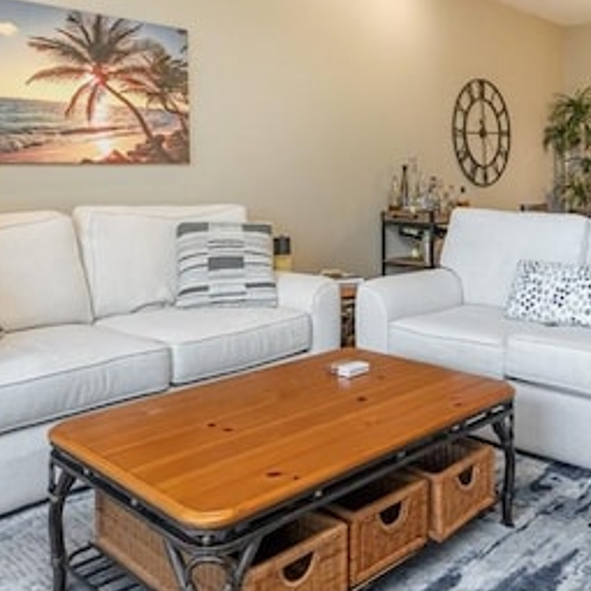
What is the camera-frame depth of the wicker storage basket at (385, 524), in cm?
183.8
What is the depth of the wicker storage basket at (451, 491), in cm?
206.4
